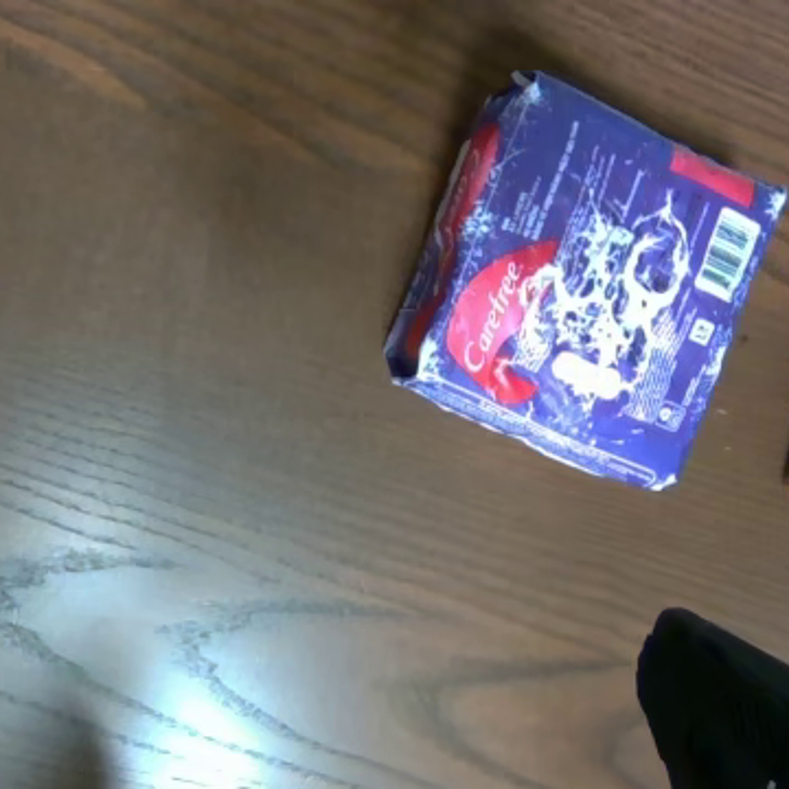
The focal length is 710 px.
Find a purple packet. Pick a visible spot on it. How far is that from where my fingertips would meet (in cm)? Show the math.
Where the fingertips would meet: at (292, 648), depth ≈ 9.5 cm
Purple packet: at (564, 327), depth ≈ 26.1 cm
Ahead = object depth − fingertip depth = 26.1 − 9.5 = 16.6 cm
Right of the fingertips ≈ 9.8 cm
Down from the fingertips ≈ -5.9 cm
Straight-line distance = √(ahead² + right² + down²) = √(16.6² + 9.8² + (-5.9)²) = 20.2 cm
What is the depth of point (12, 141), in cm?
28.7
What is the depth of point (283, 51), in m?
0.296
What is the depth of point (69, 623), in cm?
31.0
